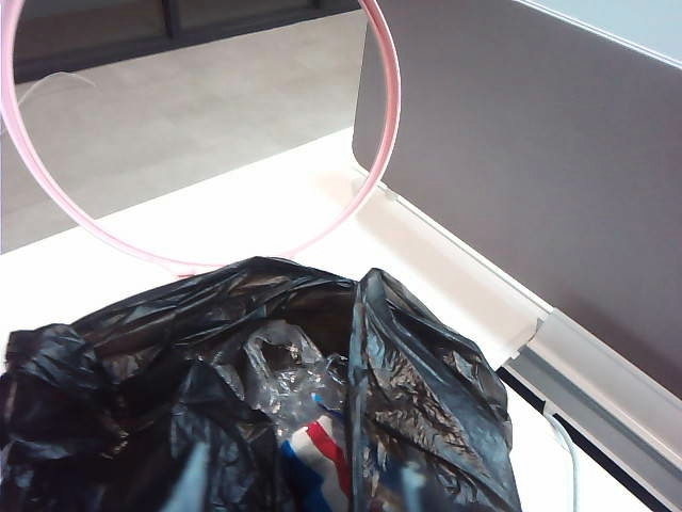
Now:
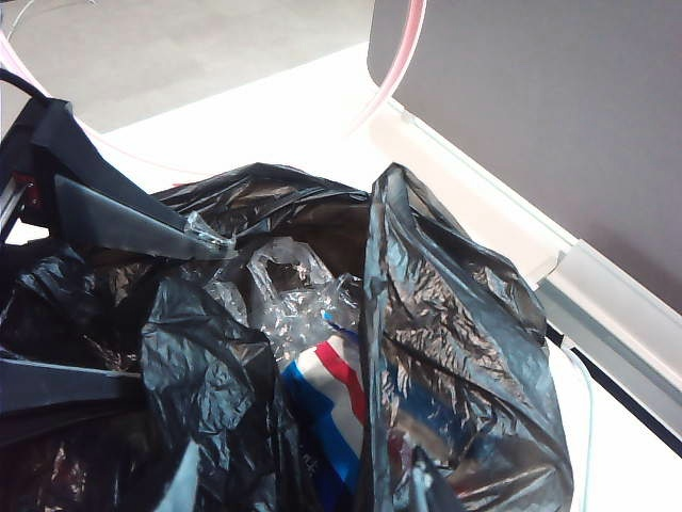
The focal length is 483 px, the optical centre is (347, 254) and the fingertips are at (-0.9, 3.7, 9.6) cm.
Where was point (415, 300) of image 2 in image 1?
[391, 385]
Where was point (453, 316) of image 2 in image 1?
[423, 398]
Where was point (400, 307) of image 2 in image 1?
[378, 392]
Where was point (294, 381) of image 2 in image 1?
[287, 458]
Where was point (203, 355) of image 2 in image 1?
[218, 433]
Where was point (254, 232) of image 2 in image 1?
[251, 317]
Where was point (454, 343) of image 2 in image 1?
[424, 422]
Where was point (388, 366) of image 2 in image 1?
[369, 443]
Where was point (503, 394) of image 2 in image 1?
[465, 466]
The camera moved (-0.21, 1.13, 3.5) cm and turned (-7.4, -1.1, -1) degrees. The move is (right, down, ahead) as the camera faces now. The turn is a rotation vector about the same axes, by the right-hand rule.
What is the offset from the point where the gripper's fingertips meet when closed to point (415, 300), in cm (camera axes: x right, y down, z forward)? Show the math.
In image 1: (391, 385)
Lens distortion: small
Without the rotation = (391, 385) rotated by (7.4, 1.1, 1) degrees = (397, 321)
Disparity in y = 321 - 300 = 21 px
Pixels from centre = 321 - 254 = 67 px
Depth = (focal length × move down - pixels from centre × move ahead) / disparity = (483 × 1.13 - 67 × 3.5) / 21 = (545.79 - 234.5) / 21 = 311.29 / 21 = 14.8 cm
Right of the camera = (x - centre x) × depth / focal length = (415 - 347) × 14.8 / 483 = 2.1 cm
Down from the camera = (y - centre y) × depth / focal length = (300 - 254) × 14.8 / 483 = 1.4 cm
Offset = (right, down, depth) - fingertips = (2.1, 1.4, 14.8) - (-0.9, 3.7, 9.6) = (3.0, -2.3, 5.2) cm
Would closing now pinch that exact spot? no
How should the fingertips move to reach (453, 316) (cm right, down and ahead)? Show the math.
In image 1: (423, 398)
Lens distortion: small
Without the rotation = (423, 398) rotated by (7.4, 1.1, 1) degrees = (428, 334)
Disparity in x = 428 - 453 = -25 px
Pixels from centre = 428 - 347 = 81 px
Depth = (focal length × move right - pixels from centre × move ahead) / disparity = (483 × (-0.21) - 81 × 3.5) / (-25) = (-101.43 - 283.5) / (-25) = -384.93 / (-25) = 15.4 cm
Right of the camera = (x - centre x) × depth / focal length = (453 - 347) × 15.4 / 483 = 3.4 cm
Down from the camera = (y - centre y) × depth / focal length = (316 - 254) × 15.4 / 483 = 2.0 cm
Offset = (right, down, depth) - fingertips = (3.4, 2.0, 15.4) - (-0.9, 3.7, 9.6) = (4.3, -1.7, 5.8) cm
Would closing now pinch that exact spot? no
